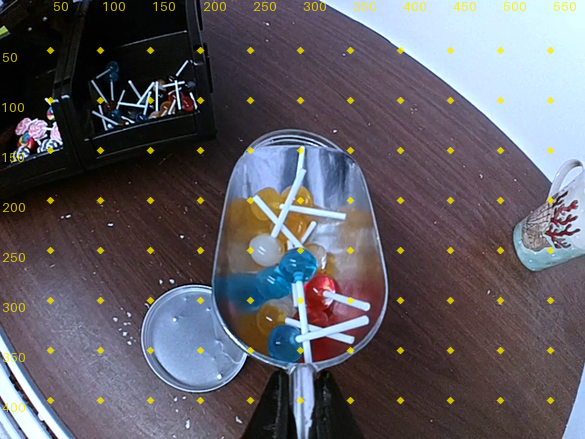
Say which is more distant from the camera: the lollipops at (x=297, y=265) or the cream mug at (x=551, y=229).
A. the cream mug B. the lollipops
A

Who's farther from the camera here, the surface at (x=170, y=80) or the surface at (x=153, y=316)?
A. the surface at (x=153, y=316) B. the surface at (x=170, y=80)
B

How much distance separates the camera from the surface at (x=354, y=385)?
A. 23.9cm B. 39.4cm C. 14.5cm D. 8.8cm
A

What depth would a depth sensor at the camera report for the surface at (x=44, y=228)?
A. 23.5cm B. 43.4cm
A

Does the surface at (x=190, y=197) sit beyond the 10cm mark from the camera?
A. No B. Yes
B

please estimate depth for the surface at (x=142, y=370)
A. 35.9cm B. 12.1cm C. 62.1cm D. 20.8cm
D

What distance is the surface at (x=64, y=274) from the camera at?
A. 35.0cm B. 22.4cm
B

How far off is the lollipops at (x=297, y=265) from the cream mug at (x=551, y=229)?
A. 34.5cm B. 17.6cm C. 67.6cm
A

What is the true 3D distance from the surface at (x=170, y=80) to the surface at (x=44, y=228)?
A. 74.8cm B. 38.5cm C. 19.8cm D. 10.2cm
C

